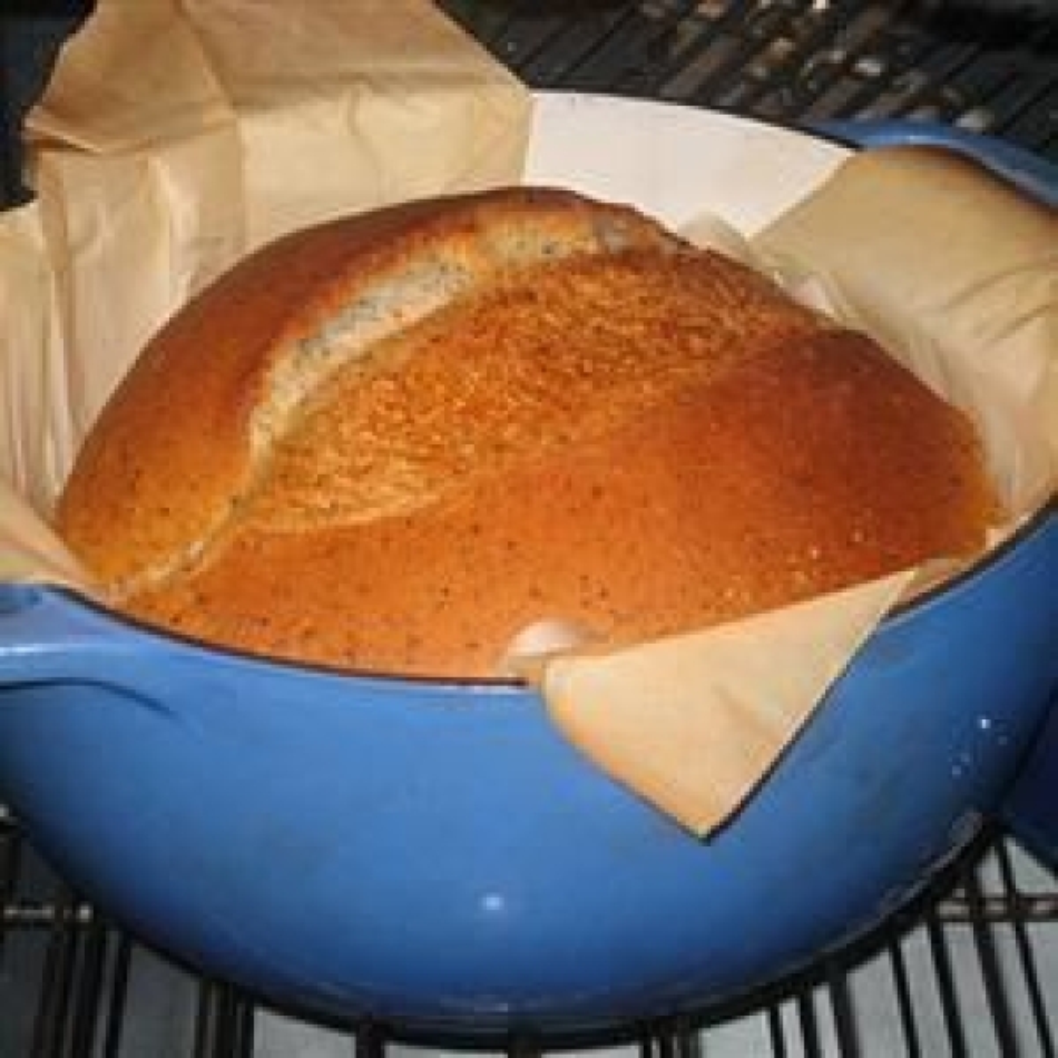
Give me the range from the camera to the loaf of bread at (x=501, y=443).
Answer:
I'd say 93.7 centimetres.
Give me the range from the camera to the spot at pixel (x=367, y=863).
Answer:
I'd say 88.6 centimetres.
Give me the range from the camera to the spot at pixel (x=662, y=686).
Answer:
I'd say 84.3 centimetres.
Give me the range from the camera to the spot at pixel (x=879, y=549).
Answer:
I'd say 93.3 centimetres.
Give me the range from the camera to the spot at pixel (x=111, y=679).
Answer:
I'd say 86.3 centimetres.
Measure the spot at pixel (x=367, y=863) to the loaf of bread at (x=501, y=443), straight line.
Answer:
I'd say 11.4 centimetres.
